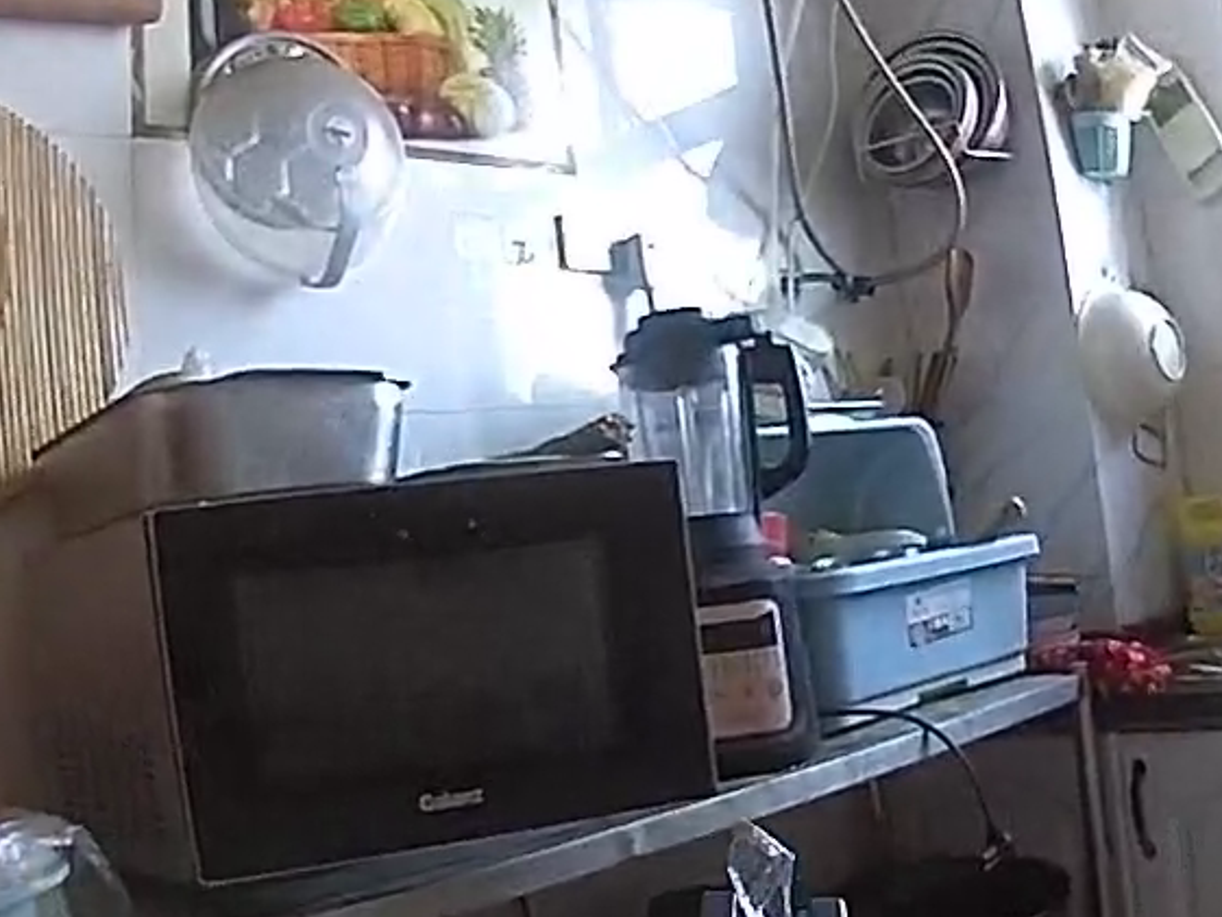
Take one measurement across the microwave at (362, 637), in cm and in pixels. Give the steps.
True size: about 25.4 cm
Endpoints: (344, 487), (390, 854)
Apparent size = sqrt((390 - 344)^2 + (854 - 487)^2) = 370 px
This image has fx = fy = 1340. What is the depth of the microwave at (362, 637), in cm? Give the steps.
Depth = focal length * true size / apparent size = 1340 * 25.4 / 370 = 92.0 cm
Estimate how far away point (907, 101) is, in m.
1.824
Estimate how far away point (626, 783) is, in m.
0.969
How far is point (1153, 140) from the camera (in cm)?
203.3
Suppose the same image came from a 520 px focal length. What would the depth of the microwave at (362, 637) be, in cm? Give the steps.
Depth = focal length * true size / apparent size = 520 * 25.4 / 370 = 35.7 cm
